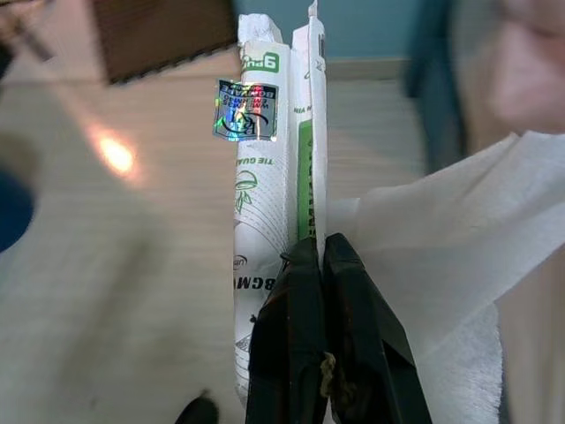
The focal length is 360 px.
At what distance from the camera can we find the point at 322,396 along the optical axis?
6.2cm

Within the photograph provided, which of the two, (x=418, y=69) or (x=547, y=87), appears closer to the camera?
(x=547, y=87)

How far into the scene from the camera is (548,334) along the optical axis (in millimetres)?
344

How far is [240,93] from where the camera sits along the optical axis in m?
0.126

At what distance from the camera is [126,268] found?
821 millimetres

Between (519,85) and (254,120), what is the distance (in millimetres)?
376

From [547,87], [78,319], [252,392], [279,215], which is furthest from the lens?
[78,319]

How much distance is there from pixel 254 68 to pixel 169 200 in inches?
31.24

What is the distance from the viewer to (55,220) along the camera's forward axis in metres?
0.889

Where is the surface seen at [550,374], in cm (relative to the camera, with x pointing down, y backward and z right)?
(16.1, -34.8, 25.7)

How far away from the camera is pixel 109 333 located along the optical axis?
786 millimetres

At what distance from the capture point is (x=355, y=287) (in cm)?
7.3

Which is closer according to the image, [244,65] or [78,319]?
[244,65]

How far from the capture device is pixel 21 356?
2.597 feet

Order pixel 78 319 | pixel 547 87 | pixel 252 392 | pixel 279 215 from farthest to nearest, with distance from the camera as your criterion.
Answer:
pixel 78 319, pixel 547 87, pixel 279 215, pixel 252 392

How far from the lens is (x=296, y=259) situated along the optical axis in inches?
3.23

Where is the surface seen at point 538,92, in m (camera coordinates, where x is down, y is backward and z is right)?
(-0.115, -0.361, 0.255)

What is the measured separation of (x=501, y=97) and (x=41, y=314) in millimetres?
955

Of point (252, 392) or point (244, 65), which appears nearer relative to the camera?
point (252, 392)

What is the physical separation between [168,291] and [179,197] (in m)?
0.222

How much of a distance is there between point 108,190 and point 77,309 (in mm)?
290

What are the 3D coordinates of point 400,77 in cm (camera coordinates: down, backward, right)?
(-33.4, -92.6, 30.2)
